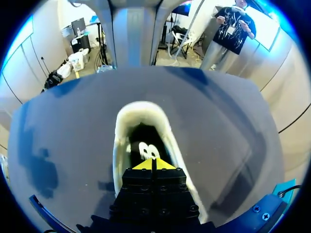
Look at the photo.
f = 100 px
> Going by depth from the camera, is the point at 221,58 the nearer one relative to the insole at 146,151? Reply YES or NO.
NO
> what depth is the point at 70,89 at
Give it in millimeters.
230 millimeters.
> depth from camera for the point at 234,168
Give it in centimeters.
The depth is 17.4 centimeters.
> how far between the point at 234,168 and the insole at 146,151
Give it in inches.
approx 9.1 inches
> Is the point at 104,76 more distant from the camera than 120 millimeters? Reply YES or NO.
YES
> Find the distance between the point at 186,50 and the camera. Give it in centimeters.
It's 190.4 centimeters away.
